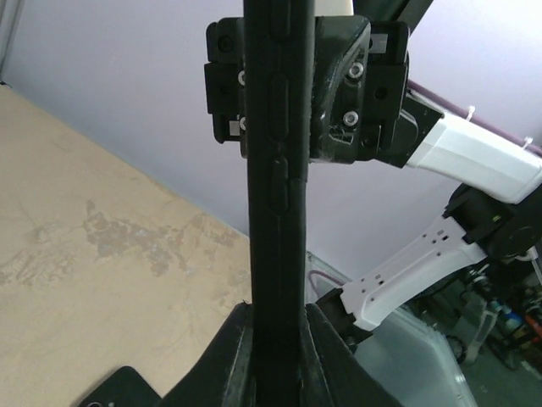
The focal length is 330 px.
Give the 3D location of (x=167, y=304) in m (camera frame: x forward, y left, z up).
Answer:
(0.487, 0.155, -0.148)

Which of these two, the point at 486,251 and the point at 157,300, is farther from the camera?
the point at 157,300

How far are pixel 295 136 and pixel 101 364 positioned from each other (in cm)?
41.6

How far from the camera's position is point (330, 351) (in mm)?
64

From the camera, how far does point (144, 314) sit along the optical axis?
0.453 m

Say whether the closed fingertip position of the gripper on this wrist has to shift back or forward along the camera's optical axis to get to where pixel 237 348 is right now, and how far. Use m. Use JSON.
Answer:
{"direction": "back", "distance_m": 0.029}

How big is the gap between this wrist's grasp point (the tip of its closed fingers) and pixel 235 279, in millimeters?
541

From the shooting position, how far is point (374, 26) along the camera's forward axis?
0.160 meters

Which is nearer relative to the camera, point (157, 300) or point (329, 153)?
point (329, 153)

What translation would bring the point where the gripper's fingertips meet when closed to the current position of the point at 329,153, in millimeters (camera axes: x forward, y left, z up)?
(36, -21, 54)

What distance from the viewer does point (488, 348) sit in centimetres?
332.2

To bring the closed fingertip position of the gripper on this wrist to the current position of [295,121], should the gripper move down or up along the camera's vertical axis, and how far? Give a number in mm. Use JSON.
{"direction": "up", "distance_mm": 50}

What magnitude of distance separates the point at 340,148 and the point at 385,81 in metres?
0.050

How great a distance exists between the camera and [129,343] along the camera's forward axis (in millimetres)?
412

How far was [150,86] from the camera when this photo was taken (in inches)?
26.33

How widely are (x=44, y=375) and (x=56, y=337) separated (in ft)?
0.133

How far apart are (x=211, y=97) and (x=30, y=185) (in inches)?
17.93

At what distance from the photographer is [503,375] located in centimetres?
306.7

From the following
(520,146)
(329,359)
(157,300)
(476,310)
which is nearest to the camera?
(329,359)

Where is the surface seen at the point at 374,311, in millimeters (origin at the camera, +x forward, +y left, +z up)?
(468, -145, -152)

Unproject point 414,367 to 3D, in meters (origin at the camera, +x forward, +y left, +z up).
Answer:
(0.789, -0.343, -0.392)

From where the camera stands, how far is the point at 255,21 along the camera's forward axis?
61 millimetres

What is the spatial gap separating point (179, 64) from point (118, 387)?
1.827 feet

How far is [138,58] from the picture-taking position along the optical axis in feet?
2.118

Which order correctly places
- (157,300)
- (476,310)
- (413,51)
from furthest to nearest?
(476,310) → (413,51) → (157,300)

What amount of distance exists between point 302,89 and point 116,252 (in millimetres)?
507
